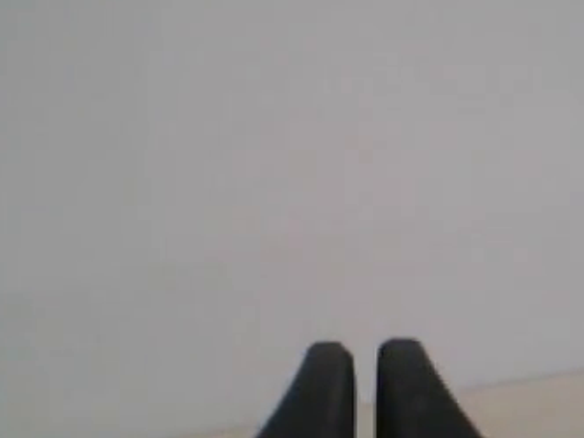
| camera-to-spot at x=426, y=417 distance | 9.5 centimeters |
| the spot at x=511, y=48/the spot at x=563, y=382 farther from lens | the spot at x=563, y=382 |
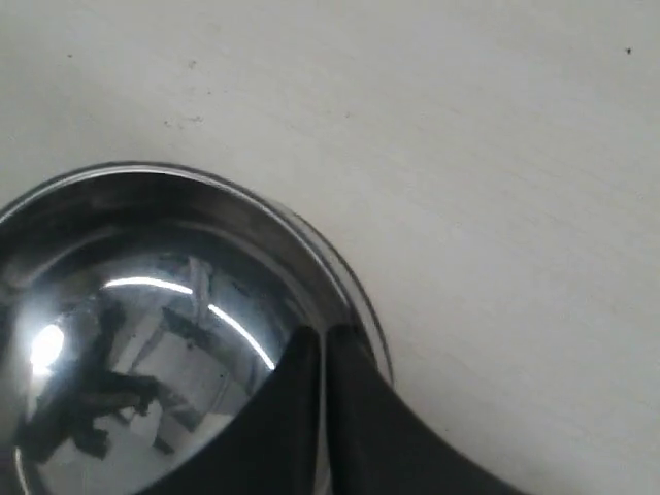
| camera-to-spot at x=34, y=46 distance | 25.9 centimeters |
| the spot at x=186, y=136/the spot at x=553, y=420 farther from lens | the spot at x=186, y=136 |
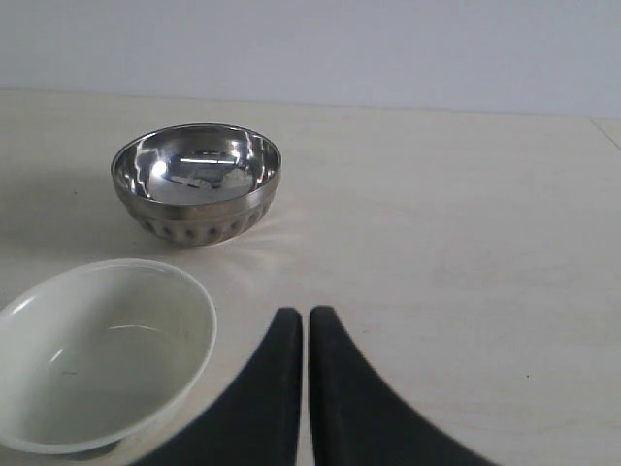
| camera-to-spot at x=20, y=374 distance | 27.7 centimeters |
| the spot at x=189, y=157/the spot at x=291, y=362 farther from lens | the spot at x=189, y=157 |
